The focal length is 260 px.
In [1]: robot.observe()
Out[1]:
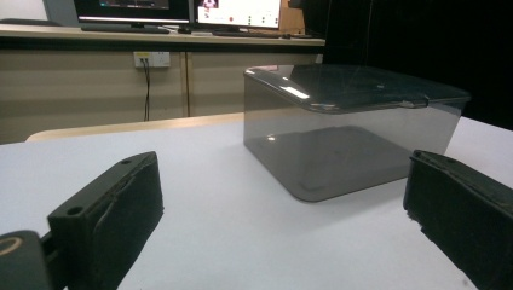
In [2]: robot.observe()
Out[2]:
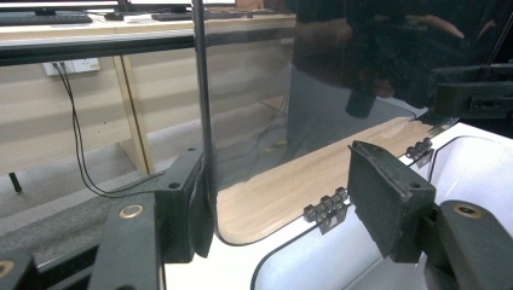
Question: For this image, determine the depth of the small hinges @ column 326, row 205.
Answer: The estimated depth of the small hinges @ column 326, row 205 from the camera is 5.1 inches.

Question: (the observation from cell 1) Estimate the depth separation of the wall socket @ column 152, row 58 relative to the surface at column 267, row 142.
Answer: From the camera, the wall socket @ column 152, row 58 is more distant than the surface at column 267, row 142 by 39.3 inches.

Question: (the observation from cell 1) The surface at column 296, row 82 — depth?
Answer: Seen from the camera, the surface at column 296, row 82 lies at a depth of 10.9 inches.

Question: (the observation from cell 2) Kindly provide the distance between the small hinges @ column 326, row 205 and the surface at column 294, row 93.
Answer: The straight-line distance between the small hinges @ column 326, row 205 and the surface at column 294, row 93 is 2.4 inches.

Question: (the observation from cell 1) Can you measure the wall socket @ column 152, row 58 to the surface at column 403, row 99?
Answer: Between the wall socket @ column 152, row 58 and the surface at column 403, row 99, the distance is 51.3 inches.

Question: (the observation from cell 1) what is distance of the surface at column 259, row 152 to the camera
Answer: The surface at column 259, row 152 lies at roughly 12.9 inches from the camera.

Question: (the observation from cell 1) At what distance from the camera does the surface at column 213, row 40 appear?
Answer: The surface at column 213, row 40 lies at roughly 45.7 inches from the camera.

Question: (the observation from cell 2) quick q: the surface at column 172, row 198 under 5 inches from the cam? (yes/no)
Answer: Yes.

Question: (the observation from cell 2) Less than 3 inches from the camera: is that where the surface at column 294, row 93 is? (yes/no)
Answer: No.

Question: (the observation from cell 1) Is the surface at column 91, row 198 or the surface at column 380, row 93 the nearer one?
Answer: The surface at column 91, row 198 and the surface at column 380, row 93 differ in depth, and the closer of them is the surface at column 91, row 198.

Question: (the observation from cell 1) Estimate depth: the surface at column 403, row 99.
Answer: The distance between the lens and the surface at column 403, row 99 is 10.0 inches.

